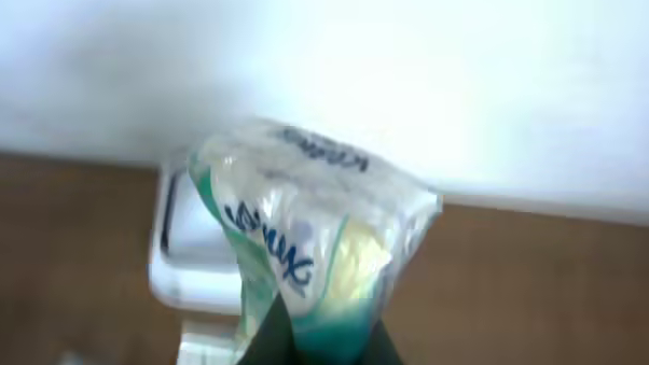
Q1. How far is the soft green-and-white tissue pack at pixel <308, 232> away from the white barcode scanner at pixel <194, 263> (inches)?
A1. Estimated: 9.4 in.

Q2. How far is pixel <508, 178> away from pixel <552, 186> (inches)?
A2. Estimated: 2.0 in.

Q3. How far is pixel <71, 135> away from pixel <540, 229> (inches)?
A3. Estimated: 20.5 in.

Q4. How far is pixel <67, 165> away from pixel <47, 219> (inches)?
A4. Estimated: 2.4 in.

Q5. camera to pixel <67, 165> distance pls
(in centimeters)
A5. Its depth is about 37.6 cm.

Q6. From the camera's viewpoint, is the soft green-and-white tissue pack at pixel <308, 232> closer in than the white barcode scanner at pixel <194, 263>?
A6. Yes

